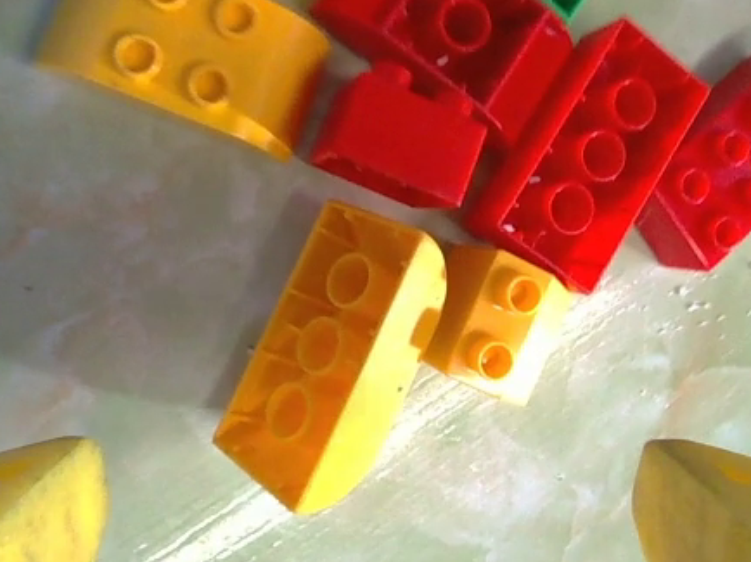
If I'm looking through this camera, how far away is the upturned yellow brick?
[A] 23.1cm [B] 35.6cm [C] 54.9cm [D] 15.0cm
D
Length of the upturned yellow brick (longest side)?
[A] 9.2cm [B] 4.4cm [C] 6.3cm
C
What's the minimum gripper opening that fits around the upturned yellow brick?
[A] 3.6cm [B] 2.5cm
A
